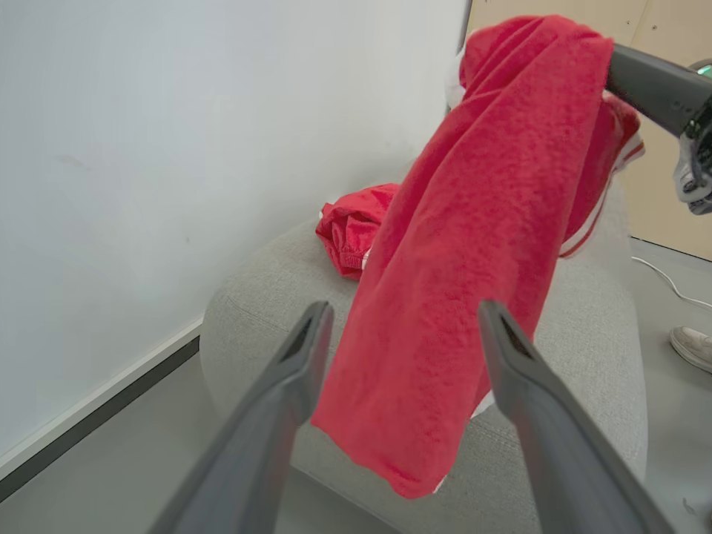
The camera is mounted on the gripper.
[request] How far is the cloth at [470, 222] from me, looking through this camera?
[reply] 17.1 centimeters
[request] Determine whether the point at [47, 324] is positioned farther from the camera than the seat at [588, 334]. Write 1 for yes and 0 for no.
[reply] 1
[request] If I'm looking through this camera, how far away is the point at [538, 136]?
[reply] 16.1 centimeters
[request] Of the point at [669, 153] and the point at [90, 368], which is a longer way from the camera?
[reply] the point at [669, 153]
[request] the point at [294, 505] vs the point at [628, 368], which is further away
[reply] the point at [294, 505]
[request] More than 170 centimeters between the camera and the point at [666, 265]? Write 1 for yes and 0 for no.
[reply] 0
[request] Give me the direct distance from the cloth at [470, 222] to the seat at [588, 334].
[reply] 34.7 centimeters
